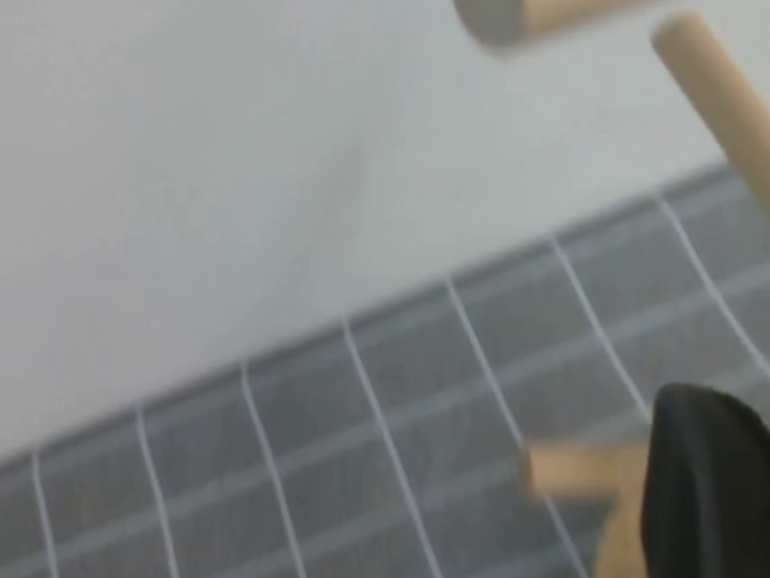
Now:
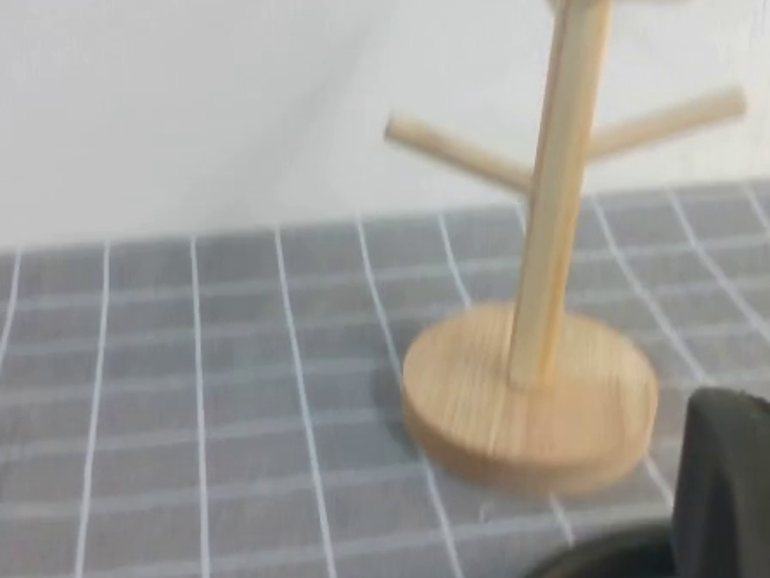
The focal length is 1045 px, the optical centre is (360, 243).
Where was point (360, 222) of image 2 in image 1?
[451, 282]
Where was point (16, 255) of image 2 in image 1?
[32, 460]
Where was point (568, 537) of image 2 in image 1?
out of view
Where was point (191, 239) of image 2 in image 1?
[240, 369]
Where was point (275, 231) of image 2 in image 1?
[344, 326]
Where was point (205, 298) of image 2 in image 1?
[288, 478]
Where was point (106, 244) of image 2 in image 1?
[136, 408]
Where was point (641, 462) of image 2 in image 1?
out of view
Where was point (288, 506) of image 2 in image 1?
out of view
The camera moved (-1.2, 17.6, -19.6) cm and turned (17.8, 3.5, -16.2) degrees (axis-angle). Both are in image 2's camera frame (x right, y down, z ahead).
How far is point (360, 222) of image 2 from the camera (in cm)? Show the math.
Match in image 1: (451, 282)
Lens distortion: small
Corrected for the turn = (451, 282) rotated by (-17.8, -3.5, 16.2) degrees = (328, 634)
Disparity in y = 634 - 222 = 412 px
Pixels from centre = 634 - 243 = 391 px
Depth = (focal length * move down - pixels from centre * move ahead) / disparity = (1045 * 17.6 - 391 * (-19.6)) / 412 = (18392 - (-7663.6)) / 412 = 26055.6 / 412 = 63.2 cm
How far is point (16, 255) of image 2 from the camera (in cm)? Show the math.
Match in image 1: (32, 460)
Lens distortion: small
Corrected for the turn = (32, 460) rotated by (-17.8, -3.5, 16.2) degrees = (-184, 710)
Disparity in y = 710 - 255 = 455 px
Pixels from centre = 710 - 243 = 467 px
Depth = (focal length * move down - pixels from centre * move ahead) / disparity = (1045 * 17.6 - 467 * (-19.6)) / 455 = (18392 - (-9153.2)) / 455 = 27545.2 / 455 = 60.5 cm
